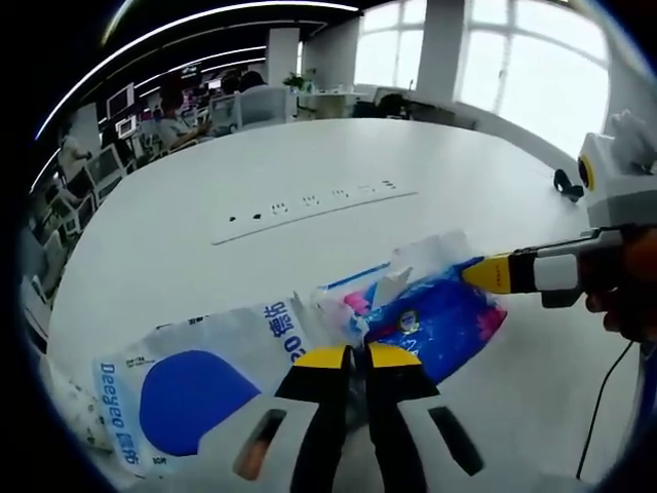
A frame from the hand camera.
Would you say the spot at pixel (291,235) is behind the spot at pixel (531,201), depth-wise, from the camera's view? Answer yes or no.
No.
What's the z-distance of the spot at pixel (290,162) from the camera?
0.371 metres.
I'm trying to tell which is farther from the camera, the spot at pixel (438,267) or the spot at pixel (201,118).
The spot at pixel (201,118).
camera to the spot at pixel (188,174) distance pls
0.354 metres.
How far back from the lens is the spot at pixel (403,396)?
0.063 metres.
